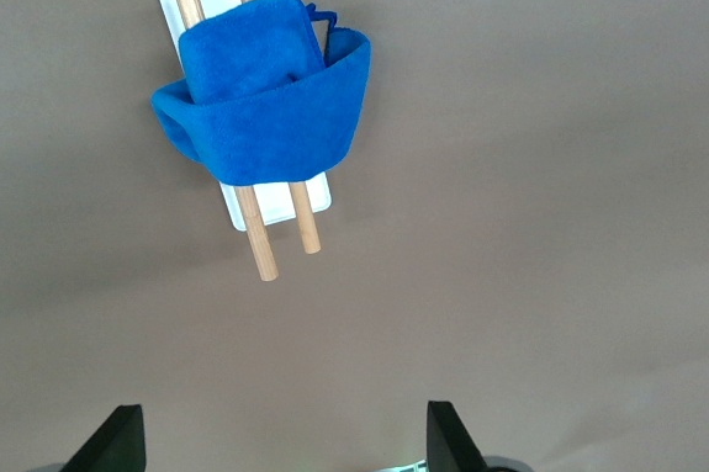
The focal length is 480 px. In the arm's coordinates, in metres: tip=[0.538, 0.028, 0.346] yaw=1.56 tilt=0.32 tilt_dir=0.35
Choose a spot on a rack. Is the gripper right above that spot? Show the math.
Rack: at (253, 216)
Going straight down, the gripper lands at: (266, 165)
Gap right in the image ≈ -0.014 m
Gap up in the image ≈ -0.008 m
Image right, in the arm's axes = (cos(yaw), sin(yaw)) = (cos(1.56), sin(1.56)) = (0.011, 1.000)
Image up, in the arm's axes = (-sin(yaw), cos(yaw)) = (-1.000, 0.011)
Move = gap right × image right + gap up × image up = -0.014 × (0.011, 1.000) + (-0.008) × (-1.000, 0.011) = (0.008, -0.014) m
Goal = tip + move = (0.538, 0.028) + (0.008, -0.014) = (0.546, 0.014) m
Distance to move = √(0.008² + (-0.014)²) = 0.016 m
Lined up (within 0.02 m)? 0.016 < 0.02, so yes
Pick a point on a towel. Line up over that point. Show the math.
Towel: at (260, 101)
Going straight down, the gripper lands at: (266, 165)
Gap right in the image ≈ -0.003 m
Gap up in the image ≈ 0.079 m
Image right, in the arm's axes = (cos(yaw), sin(yaw)) = (cos(1.56), sin(1.56)) = (0.011, 1.000)
Image up, in the arm's axes = (-sin(yaw), cos(yaw)) = (-1.000, 0.011)
Move = gap right × image right + gap up × image up = -0.003 × (0.011, 1.000) + 0.079 × (-1.000, 0.011) = (-0.079, -0.002) m
Goal = tip + move = (0.538, 0.028) + (-0.079, -0.002) = (0.459, 0.026) m
Distance to move = √((-0.079)² + (-0.002)²) = 0.079 m
Lined up to begin with (within 0.02 m)? 0.079 ≥ 0.02, so no
